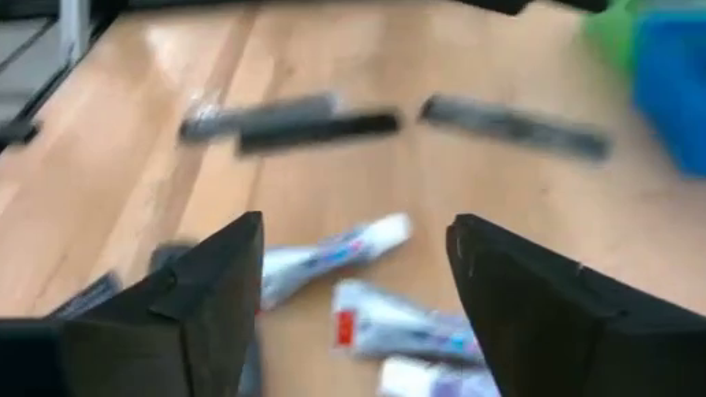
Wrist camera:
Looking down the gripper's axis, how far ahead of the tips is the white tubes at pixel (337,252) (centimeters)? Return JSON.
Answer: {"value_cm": 10.2}
